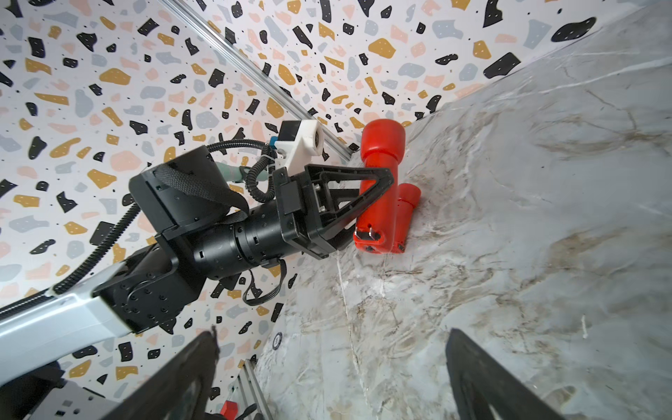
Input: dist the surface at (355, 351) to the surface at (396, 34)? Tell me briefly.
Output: My estimate is 58.6 cm.
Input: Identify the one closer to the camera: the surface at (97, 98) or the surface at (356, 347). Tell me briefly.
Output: Should be the surface at (356, 347).
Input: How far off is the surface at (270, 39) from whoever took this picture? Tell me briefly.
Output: I'd estimate 64.9 cm.
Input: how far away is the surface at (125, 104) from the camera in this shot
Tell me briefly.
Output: The camera is 62.3 cm from the surface at (125, 104).
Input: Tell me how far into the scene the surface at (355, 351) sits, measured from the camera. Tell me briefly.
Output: Approximately 39.0 cm.
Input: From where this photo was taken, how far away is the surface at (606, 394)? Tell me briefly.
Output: I'd estimate 17.9 cm.
